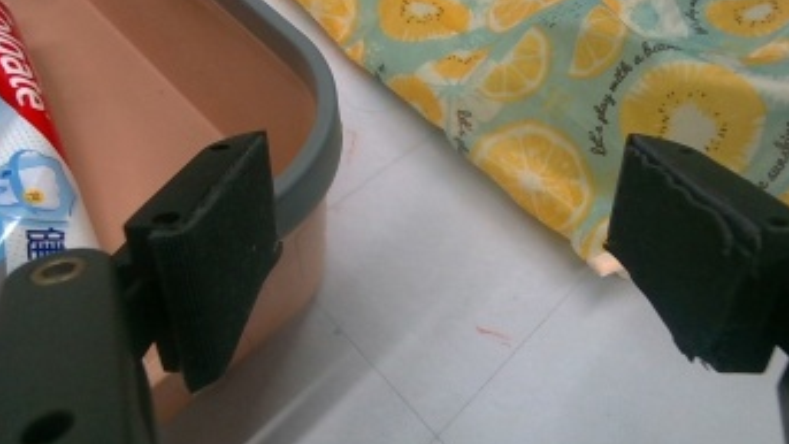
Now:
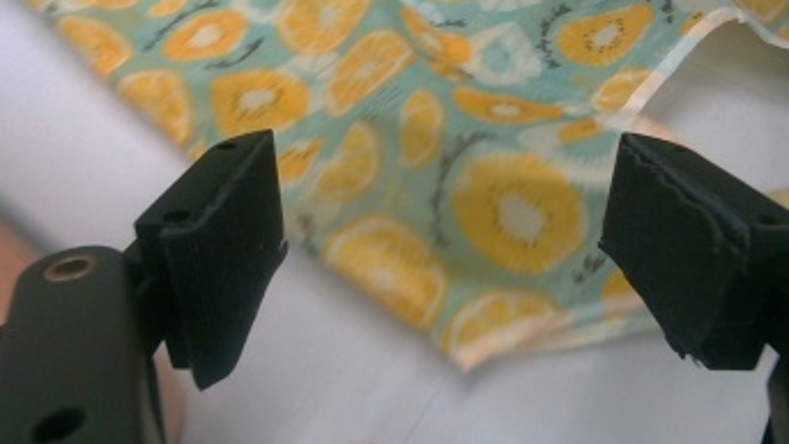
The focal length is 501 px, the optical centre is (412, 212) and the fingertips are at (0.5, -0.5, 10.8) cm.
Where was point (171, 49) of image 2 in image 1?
out of view
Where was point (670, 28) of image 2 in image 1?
out of view
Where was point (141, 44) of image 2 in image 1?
out of view
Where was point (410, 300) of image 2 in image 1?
[556, 203]
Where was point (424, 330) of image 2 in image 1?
[566, 232]
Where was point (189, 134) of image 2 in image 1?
[351, 33]
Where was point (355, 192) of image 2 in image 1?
[517, 95]
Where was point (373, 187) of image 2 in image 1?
[537, 92]
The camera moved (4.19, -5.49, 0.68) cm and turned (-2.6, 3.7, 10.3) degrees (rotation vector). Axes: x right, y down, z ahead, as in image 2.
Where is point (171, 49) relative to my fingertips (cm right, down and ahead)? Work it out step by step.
Same point in image 1: out of view, so can't triangulate
Estimated depth ≈ 25.0 cm
Right of the camera = (x - centre x) × depth / focal length = (171 - 412) × 25.0 / 501 = -12.0 cm
Down from the camera = (y - centre y) × depth / focal length = (49 - 212) × 25.0 / 501 = -8.1 cm
From the fingertips = (right, down, depth) - fingertips = (-12.0, -8.1, 25.0) - (0.5, -0.5, 10.8) = (-12.5, -7.6, 14.2) cm
Is that point where the fingertips would close? no
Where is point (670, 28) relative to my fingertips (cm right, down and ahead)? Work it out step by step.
Same point in image 1: out of view, so can't triangulate
Estimated depth ≈ 24.7 cm
Right of the camera ≈ 12.9 cm
Down from the camera ≈ -9.1 cm
From the fingertips = (right, down, depth) - fingertips = (12.9, -9.1, 24.7) - (0.5, -0.5, 10.8) = (12.4, -8.6, 13.9) cm
Is that point where the fingertips would close? no
